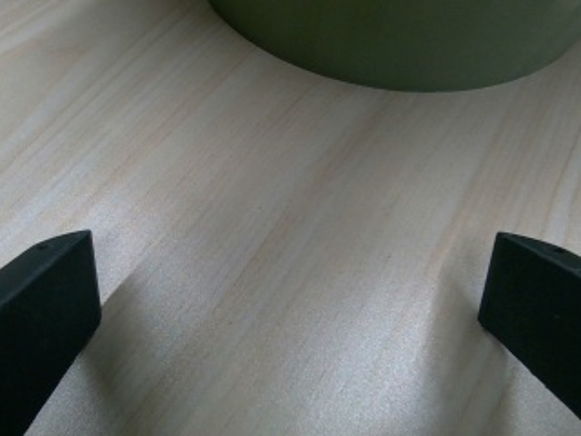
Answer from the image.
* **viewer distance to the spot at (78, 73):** 12.8 cm
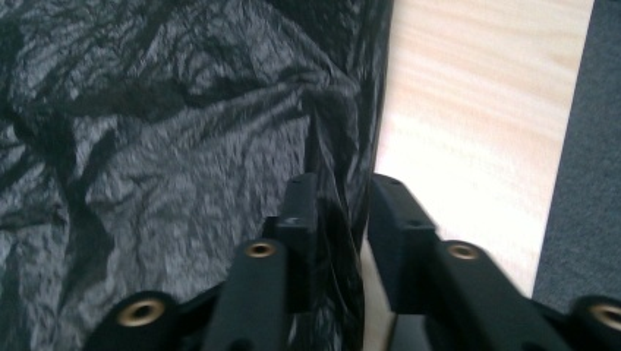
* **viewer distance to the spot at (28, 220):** 12.3 cm
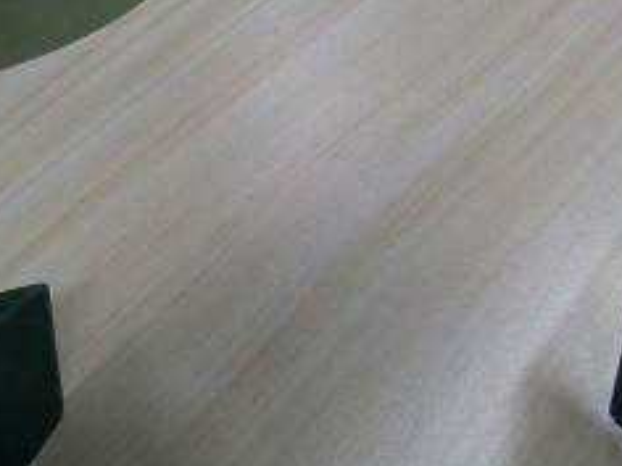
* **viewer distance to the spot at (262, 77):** 13.6 cm
